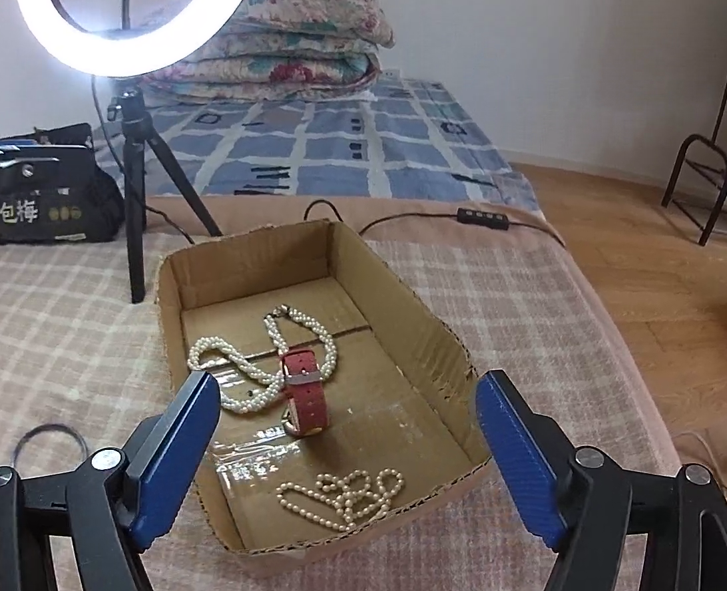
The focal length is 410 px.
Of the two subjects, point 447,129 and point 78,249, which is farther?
point 447,129

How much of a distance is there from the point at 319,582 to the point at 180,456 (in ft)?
0.55

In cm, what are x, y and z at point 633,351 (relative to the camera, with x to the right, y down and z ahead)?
(62.4, 14.0, 79.5)

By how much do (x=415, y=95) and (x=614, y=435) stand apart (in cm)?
114.3

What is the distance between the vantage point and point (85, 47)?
25.3cm

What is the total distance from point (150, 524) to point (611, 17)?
6.167 ft

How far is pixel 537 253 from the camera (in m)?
0.45

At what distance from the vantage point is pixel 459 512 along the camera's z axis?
0.23 meters

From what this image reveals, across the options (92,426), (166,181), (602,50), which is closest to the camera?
(92,426)

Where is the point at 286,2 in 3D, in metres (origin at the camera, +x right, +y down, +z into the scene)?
(-0.184, -0.715, 0.807)

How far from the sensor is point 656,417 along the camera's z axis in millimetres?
291

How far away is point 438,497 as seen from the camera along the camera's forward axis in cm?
18.5

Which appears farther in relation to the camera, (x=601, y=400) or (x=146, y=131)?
(x=146, y=131)

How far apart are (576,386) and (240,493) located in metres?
0.27

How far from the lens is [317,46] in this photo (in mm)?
893

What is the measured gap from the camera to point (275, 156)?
0.69 m

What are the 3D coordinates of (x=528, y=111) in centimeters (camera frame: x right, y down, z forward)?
(68.0, -73.3, 144.5)

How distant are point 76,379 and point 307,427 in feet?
0.69

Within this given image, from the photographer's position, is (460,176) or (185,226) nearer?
(185,226)

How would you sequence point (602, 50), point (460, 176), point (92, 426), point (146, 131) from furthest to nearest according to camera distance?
point (602, 50) > point (460, 176) > point (146, 131) > point (92, 426)

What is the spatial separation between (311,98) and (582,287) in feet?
2.84

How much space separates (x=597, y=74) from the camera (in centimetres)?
130.6

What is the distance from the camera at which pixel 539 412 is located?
285 millimetres
